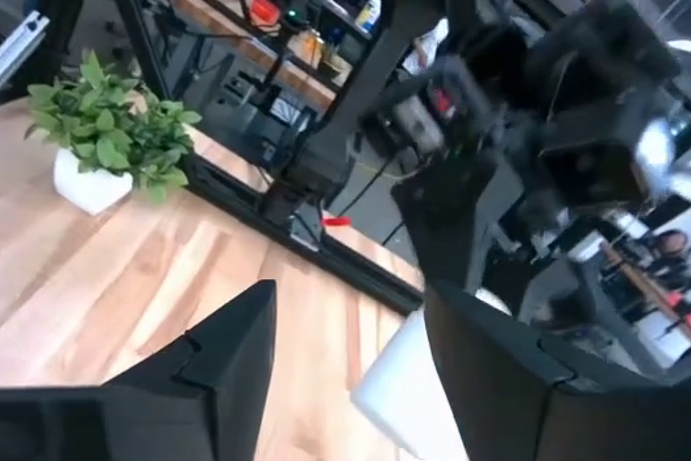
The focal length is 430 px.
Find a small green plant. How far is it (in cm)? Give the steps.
Pixel: (125, 138)
Edges: (37, 84), (178, 164)
Size in the image = √((178 - 37)² + (164 - 84)²) = 162 px
Actual size ≈ 15.4 cm
Distance from the camera = focal length × actual size / size in the image = 430 × 15.4 / 162 = 40.9 cm
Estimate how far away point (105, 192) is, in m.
0.451
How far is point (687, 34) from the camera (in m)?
3.560
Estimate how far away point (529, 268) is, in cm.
21.8
